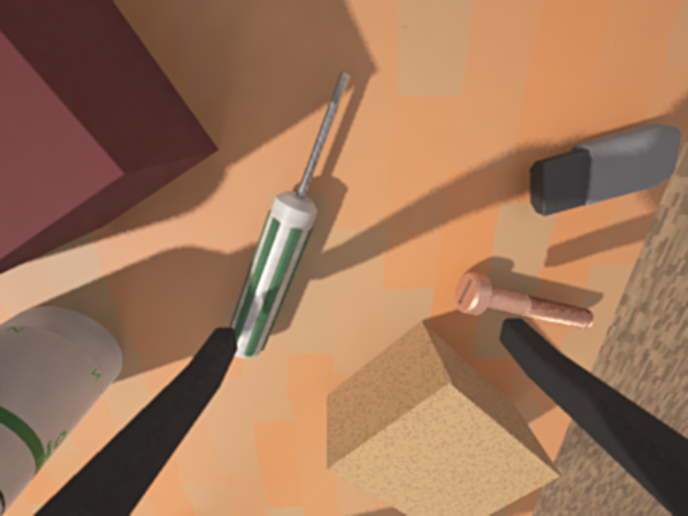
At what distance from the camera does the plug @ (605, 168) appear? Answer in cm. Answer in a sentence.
The distance between the lens and the plug @ (605, 168) is 11.7cm.
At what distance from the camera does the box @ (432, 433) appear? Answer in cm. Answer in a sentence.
The distance between the lens and the box @ (432, 433) is 12.9cm.
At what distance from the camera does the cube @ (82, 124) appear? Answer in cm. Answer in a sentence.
The distance between the lens and the cube @ (82, 124) is 5.9cm.
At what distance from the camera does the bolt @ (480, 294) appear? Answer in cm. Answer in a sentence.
The distance between the lens and the bolt @ (480, 294) is 13.0cm.
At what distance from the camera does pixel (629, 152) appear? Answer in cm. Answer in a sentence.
The distance between the lens and pixel (629, 152) is 11.5cm.
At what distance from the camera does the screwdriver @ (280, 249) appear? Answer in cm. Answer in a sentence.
The distance between the lens and the screwdriver @ (280, 249) is 11.7cm.
